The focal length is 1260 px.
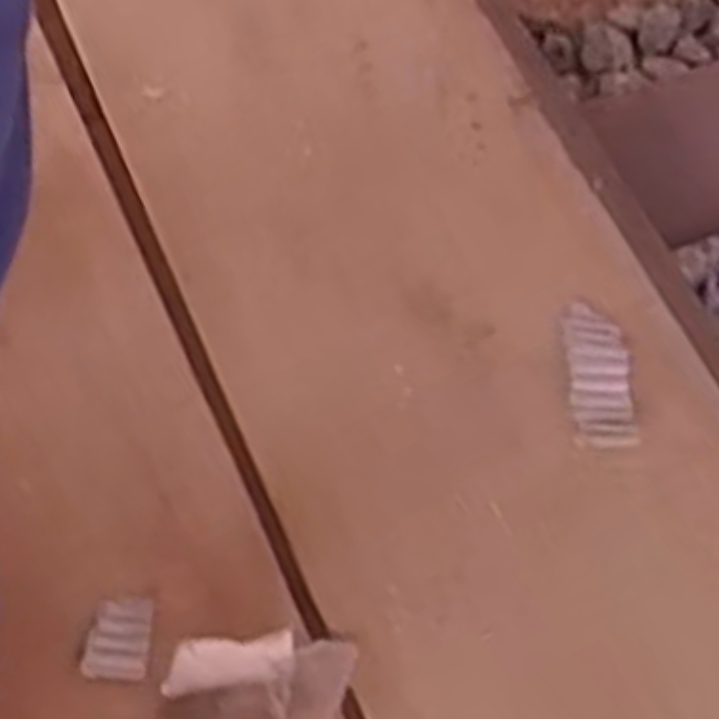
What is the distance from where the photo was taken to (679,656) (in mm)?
480

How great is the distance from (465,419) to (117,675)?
0.568ft

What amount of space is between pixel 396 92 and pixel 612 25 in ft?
4.39

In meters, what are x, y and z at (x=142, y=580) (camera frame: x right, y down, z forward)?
(-0.083, 0.084, 0.474)

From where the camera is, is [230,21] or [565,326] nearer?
[565,326]

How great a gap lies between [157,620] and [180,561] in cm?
2.4

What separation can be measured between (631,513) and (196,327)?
0.19m

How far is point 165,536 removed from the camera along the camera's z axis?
0.48 metres

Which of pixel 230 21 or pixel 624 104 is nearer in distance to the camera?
pixel 230 21

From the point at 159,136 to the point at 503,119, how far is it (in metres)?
0.16

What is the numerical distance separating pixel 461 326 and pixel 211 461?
121 millimetres

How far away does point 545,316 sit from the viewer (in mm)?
544

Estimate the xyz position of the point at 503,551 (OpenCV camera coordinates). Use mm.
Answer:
(56, 75, 493)

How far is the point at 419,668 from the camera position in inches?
18.40

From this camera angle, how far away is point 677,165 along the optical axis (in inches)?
28.20

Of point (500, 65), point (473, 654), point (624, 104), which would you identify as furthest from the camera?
point (624, 104)

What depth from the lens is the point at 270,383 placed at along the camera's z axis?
51.8 cm

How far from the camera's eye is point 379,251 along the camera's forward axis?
0.55 meters

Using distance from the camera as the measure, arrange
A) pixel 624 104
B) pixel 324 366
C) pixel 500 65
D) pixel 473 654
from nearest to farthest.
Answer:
pixel 473 654 → pixel 324 366 → pixel 500 65 → pixel 624 104

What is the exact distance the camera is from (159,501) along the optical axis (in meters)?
0.49

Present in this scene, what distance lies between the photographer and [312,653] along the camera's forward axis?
461 mm

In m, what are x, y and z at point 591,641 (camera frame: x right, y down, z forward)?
(0.087, 0.107, 0.480)

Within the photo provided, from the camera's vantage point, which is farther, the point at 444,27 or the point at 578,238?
the point at 444,27
